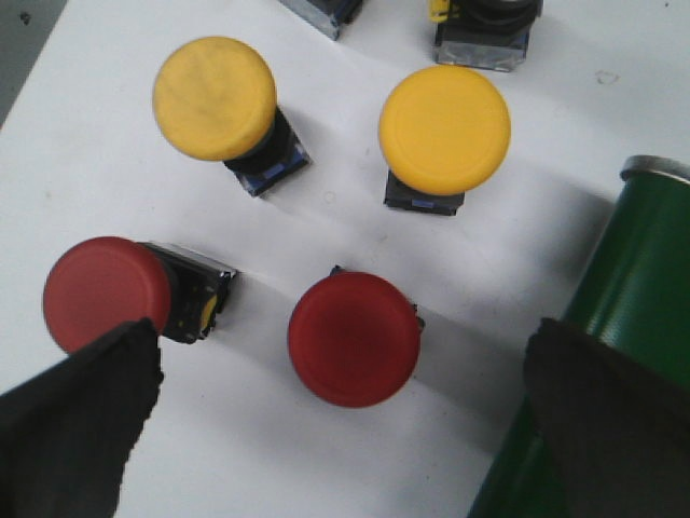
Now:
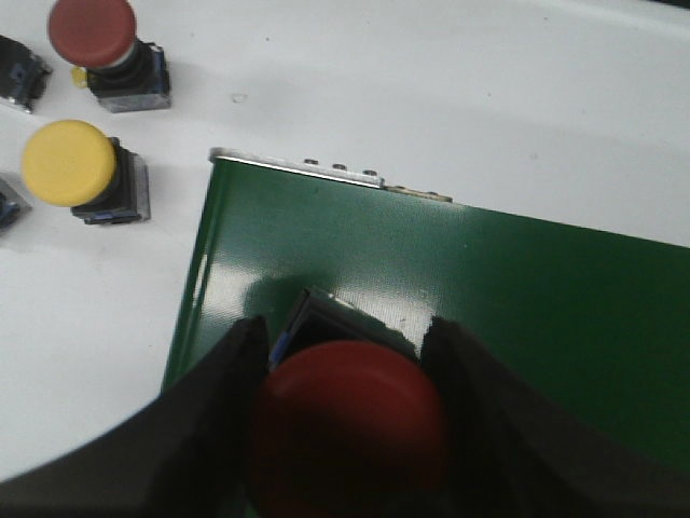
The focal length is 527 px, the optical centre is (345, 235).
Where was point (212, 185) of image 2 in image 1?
[637, 209]
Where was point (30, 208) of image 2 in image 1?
[310, 162]
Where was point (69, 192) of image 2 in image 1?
[442, 173]
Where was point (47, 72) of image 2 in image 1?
out of view
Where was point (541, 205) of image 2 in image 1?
out of view
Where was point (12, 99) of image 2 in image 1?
[334, 18]
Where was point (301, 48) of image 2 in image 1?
out of view
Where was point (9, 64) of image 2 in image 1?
out of view
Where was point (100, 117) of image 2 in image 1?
[419, 65]
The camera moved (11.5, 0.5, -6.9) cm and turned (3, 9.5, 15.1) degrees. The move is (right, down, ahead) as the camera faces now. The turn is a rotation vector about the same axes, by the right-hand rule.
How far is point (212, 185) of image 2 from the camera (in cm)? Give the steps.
Match in image 1: (637, 209)
Lens distortion: small
With the camera's turn undone = (637, 209) rotated by (-3, -9.5, -15.1) degrees = (520, 179)
Parallax in x = 520 − 212 = 308 px
Pixels from centre = 520 − 345 = 175 px
Depth = (focal length × move right − pixels from centre × move ahead) / parallax = (527 × 11.5 − 175 × (-6.9)) / 308 = (6060.5 − (-1207.5)) / 308 = 7268 / 308 = 23.6 cm
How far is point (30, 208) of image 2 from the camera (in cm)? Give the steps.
Match in image 1: (310, 162)
Lens distortion: small
With the camera's turn undone = (310, 162) rotated by (-3, -9.5, -15.1) degrees = (207, 212)
Parallax in x = 207 − 30 = 177 px
Pixels from centre = 207 − 345 = -138 px
Depth = (focal length × move right − pixels from centre × move ahead) / parallax = (527 × 11.5 − (-138) × (-6.9)) / 177 = (6060.5 − 952.2) / 177 = 5108.3 / 177 = 28.9 cm
